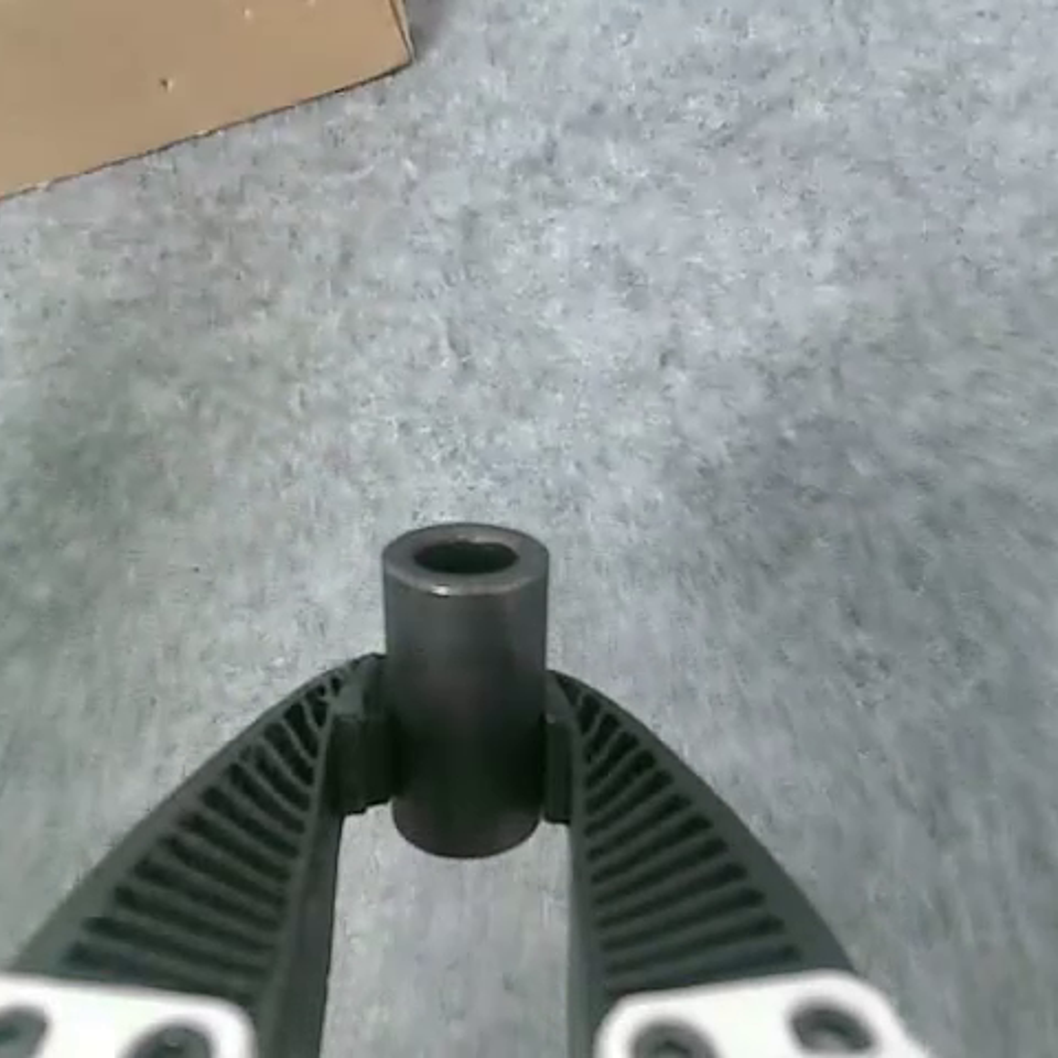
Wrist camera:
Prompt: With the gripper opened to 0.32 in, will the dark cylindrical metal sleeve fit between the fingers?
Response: No

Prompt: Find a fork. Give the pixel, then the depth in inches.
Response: Not in view

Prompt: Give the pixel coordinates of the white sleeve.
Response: White sleeve not visible

